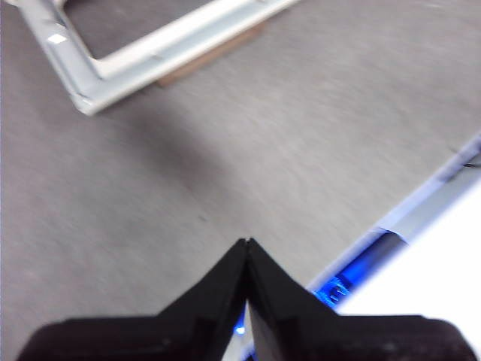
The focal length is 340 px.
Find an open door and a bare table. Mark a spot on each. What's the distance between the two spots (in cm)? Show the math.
Open door: at (113, 64), depth ≈ 32.0 cm
Bare table: at (225, 165), depth ≈ 34.5 cm
Gap across the image ≈ 14.0 cm
Depth gap = 34.5 - 32.0 = 2.5 cm
Straight-line distance = √(gap across the image² + depth gap²) = √(14.0² + 2.5²) = 14.2 cm
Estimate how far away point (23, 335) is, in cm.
30.0
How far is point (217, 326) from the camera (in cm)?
7.4
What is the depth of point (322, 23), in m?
0.392
